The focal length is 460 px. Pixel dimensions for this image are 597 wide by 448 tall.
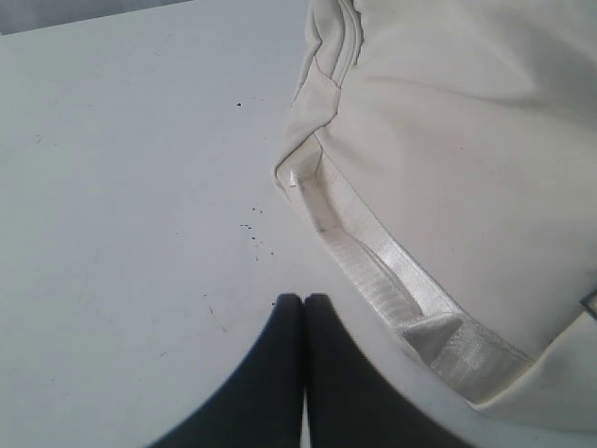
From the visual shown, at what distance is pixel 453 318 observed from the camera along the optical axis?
208mm

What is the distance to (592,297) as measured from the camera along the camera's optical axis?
0.182m

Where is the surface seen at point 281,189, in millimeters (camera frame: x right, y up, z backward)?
(-12, 24, -322)

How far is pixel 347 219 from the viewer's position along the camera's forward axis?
10.30 inches

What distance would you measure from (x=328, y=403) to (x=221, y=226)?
0.820ft

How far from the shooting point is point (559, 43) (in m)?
0.147

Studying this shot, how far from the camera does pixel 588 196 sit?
0.600 feet

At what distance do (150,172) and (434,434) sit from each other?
34.4 cm

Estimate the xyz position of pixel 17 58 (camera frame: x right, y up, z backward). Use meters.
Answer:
(-0.361, 0.213, -0.593)

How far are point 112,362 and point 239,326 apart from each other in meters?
0.069

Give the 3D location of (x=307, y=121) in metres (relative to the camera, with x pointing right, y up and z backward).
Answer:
(0.006, 0.072, -0.322)

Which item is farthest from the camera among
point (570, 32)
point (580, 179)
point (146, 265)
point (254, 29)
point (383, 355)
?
point (254, 29)

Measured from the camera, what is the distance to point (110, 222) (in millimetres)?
335

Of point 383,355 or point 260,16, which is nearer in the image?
point 383,355

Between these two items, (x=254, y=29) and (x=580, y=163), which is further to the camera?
(x=254, y=29)

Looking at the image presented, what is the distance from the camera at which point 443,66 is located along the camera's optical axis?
0.212 metres

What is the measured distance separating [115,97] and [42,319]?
0.270m

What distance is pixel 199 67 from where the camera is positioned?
0.492m

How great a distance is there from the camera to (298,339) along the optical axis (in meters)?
0.093

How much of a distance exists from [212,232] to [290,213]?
0.054 meters

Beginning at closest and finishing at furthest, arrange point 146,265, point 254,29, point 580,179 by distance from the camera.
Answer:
1. point 580,179
2. point 146,265
3. point 254,29

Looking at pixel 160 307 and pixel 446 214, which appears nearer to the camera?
pixel 446 214

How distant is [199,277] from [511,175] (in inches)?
7.14
